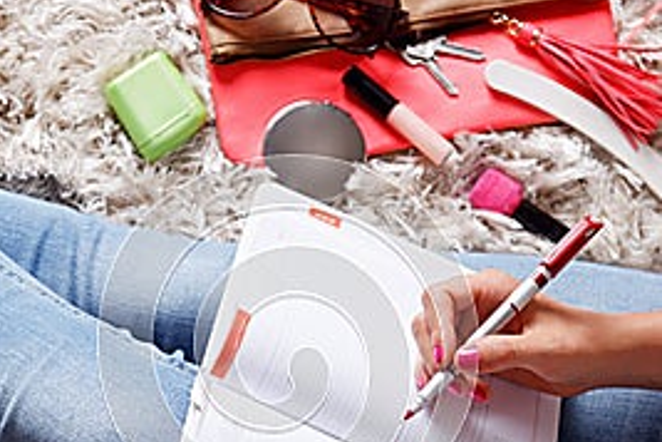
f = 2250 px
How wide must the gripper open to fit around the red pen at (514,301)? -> 0.01 m
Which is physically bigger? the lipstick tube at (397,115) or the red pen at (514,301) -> the red pen
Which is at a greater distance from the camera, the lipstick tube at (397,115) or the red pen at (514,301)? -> the lipstick tube
